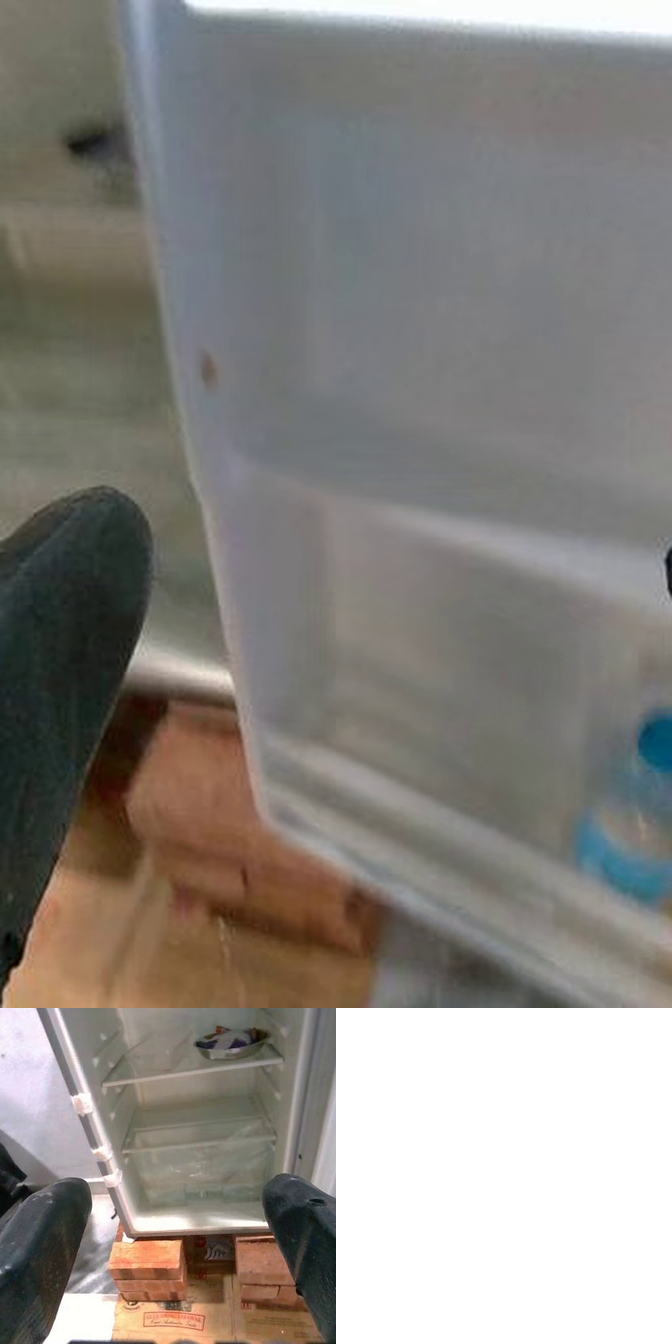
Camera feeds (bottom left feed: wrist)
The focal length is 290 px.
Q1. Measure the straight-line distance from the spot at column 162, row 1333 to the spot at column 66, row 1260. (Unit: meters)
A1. 0.868 m

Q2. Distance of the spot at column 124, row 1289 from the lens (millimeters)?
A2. 824 mm

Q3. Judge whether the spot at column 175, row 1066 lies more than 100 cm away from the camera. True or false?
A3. false

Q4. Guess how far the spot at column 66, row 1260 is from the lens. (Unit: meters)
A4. 0.076 m

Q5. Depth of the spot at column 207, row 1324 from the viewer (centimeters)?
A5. 83.0 cm

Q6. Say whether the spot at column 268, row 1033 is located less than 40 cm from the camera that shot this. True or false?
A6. false

